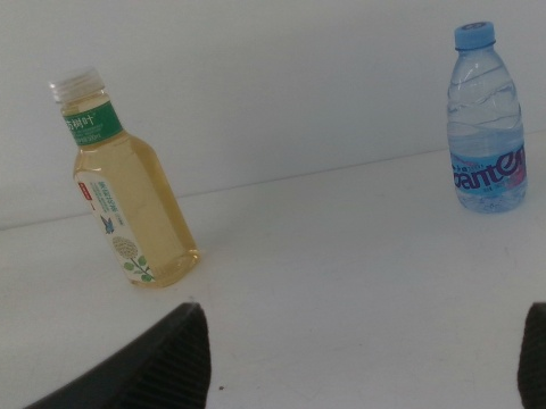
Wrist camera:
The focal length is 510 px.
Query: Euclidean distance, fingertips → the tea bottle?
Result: Approx. 37.6 cm.
